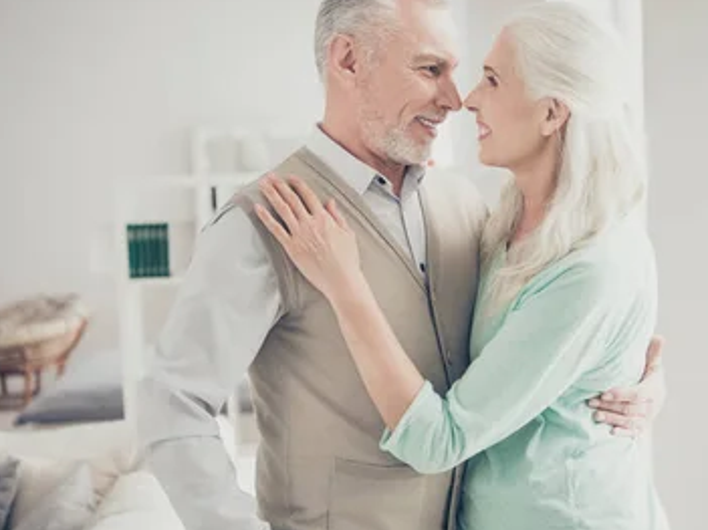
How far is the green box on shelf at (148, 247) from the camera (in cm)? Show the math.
Endpoints: (148, 222), (148, 279)
Physical span ≈ 20.5 cm
Span in pixels = 279 - 222 = 57 px
Focal length ≈ 1090 px
Depth = focal length * physical span / span in pixels = 1090 * 20.5 / 57 = 392.0 cm
